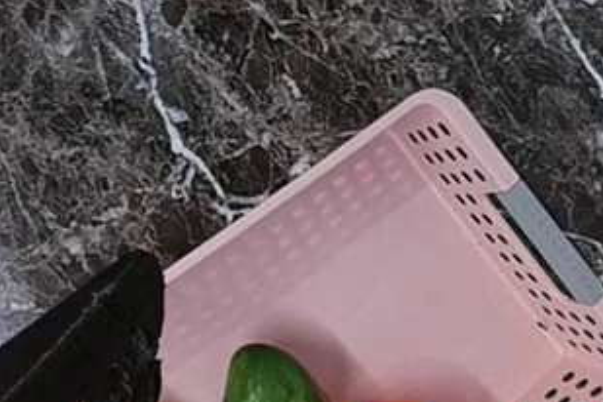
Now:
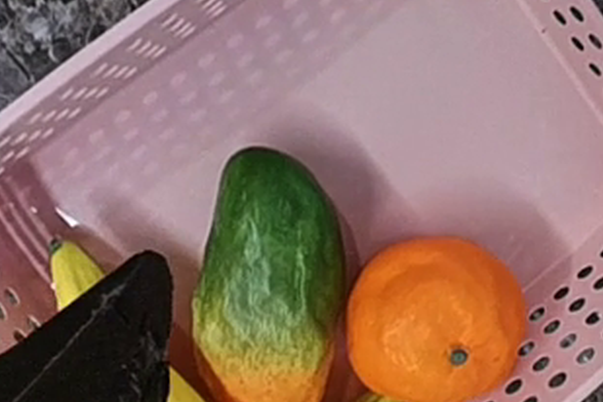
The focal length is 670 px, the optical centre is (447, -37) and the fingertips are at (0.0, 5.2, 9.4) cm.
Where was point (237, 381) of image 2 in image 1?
out of view
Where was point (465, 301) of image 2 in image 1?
out of view
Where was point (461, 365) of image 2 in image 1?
out of view
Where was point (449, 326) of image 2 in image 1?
out of view
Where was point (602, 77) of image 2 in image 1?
[524, 281]
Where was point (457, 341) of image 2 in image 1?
out of view
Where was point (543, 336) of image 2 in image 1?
out of view
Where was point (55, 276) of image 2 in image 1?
out of view
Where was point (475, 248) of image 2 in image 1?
out of view
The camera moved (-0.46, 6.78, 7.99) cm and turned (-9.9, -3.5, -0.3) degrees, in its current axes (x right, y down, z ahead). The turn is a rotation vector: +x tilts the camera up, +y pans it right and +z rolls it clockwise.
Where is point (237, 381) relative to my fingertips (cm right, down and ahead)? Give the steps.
In image 1: out of view, so can't triangulate
Depth ≈ 21.2 cm
Right of the camera ≈ -8.0 cm
Down from the camera ≈ 15.9 cm
From the fingertips = (right, down, depth) - fingertips = (-8.0, 15.9, 21.2) - (0.0, 5.2, 9.4) = (-8.0, 10.7, 11.8) cm
Would closing now pinch that exact spot? no
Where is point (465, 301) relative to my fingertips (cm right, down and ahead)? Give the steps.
In image 1: out of view, so can't triangulate
Depth ≈ 22.6 cm
Right of the camera ≈ 0.6 cm
Down from the camera ≈ 12.5 cm
From the fingertips = (right, down, depth) - fingertips = (0.6, 12.5, 22.6) - (0.0, 5.2, 9.4) = (0.6, 7.3, 13.2) cm
Would closing now pinch that exact spot? no
